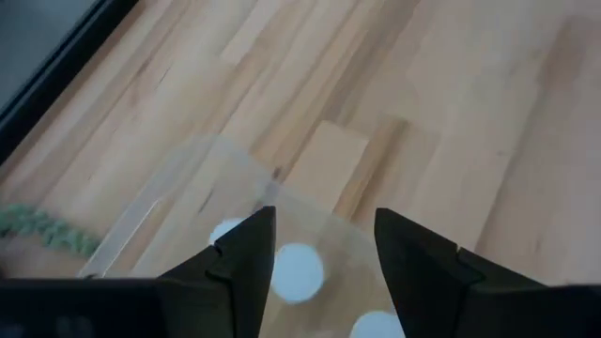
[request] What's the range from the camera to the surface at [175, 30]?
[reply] 29.6 cm
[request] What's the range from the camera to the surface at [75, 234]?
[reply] 23.6 cm
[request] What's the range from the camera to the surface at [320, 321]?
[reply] 19.2 cm
